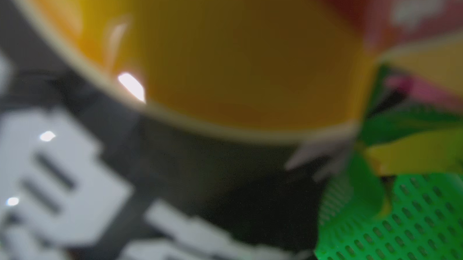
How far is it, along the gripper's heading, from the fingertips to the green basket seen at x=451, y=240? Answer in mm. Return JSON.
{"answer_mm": 14}
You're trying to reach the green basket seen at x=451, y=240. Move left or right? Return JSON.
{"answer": "right"}
